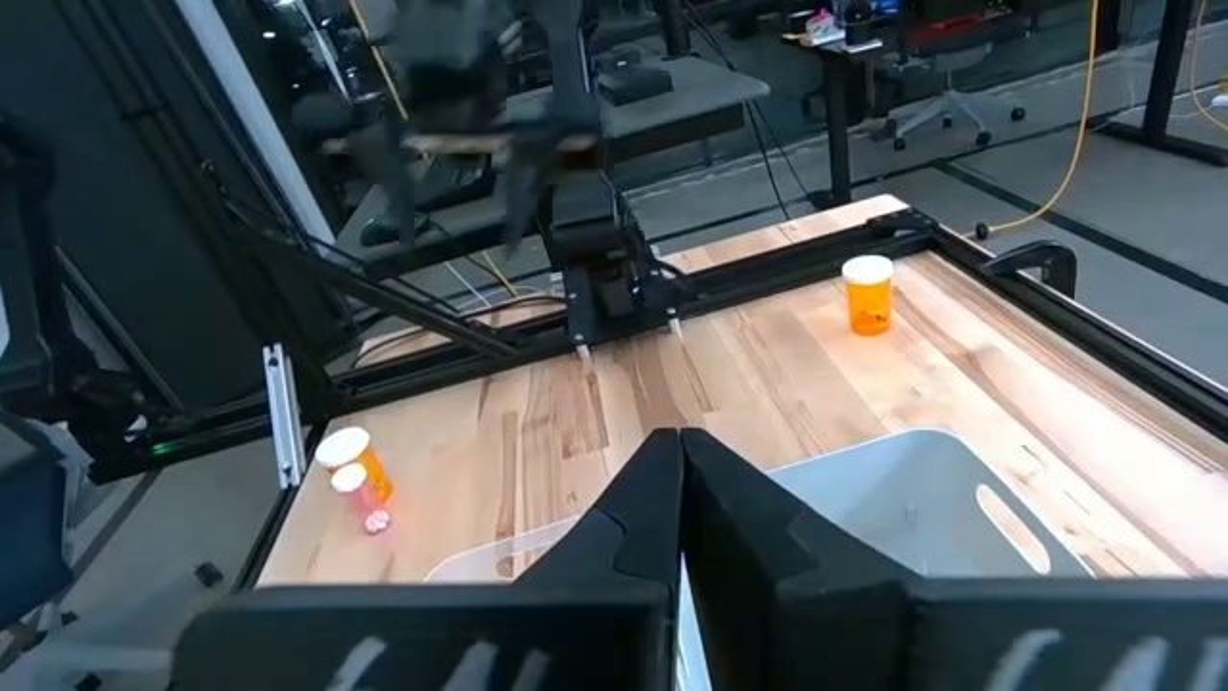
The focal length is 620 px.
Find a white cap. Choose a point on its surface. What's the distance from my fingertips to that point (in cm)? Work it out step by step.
Where the fingertips would meet: pixel (688, 453), depth ~ 10.9 cm
White cap: pixel (868, 269), depth ~ 59.2 cm
Ahead = object depth - fingertip depth = 59.2 - 10.9 = 48.3 cm
Right of the fingertips ~ 21.9 cm
Down from the fingertips ~ -9.3 cm
Distance = sqrt(ahead**2 + right**2 + down**2) = sqrt(48.3**2 + 21.9**2 + (-9.3)**2) = 53.8 cm
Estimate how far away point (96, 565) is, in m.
2.02
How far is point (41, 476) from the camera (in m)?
1.38
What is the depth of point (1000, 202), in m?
2.69
